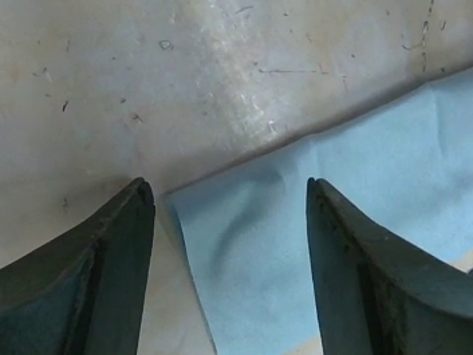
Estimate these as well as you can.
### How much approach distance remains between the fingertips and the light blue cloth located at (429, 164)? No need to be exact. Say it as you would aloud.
Thirty millimetres.

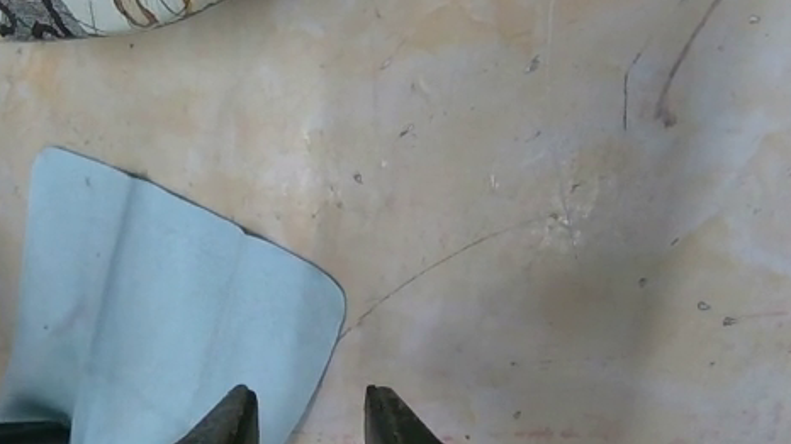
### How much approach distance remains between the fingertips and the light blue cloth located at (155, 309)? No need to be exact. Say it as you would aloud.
Fifty-nine millimetres.

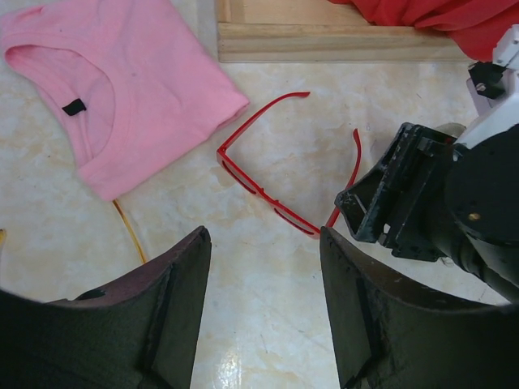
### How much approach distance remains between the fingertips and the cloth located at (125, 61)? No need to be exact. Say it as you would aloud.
Two hundred sixty-one millimetres.

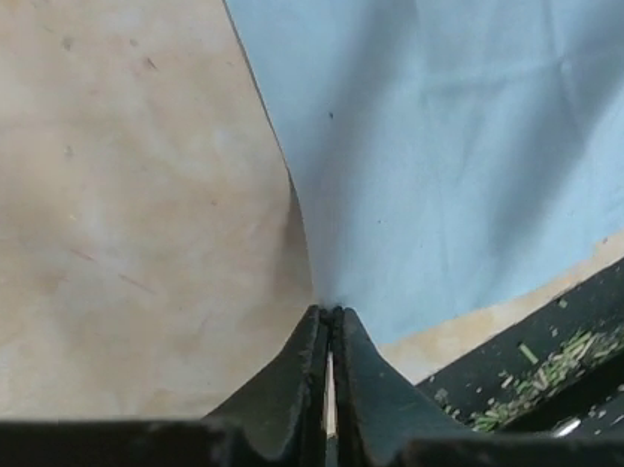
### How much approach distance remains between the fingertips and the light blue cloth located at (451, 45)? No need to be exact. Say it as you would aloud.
Seventy-four millimetres.

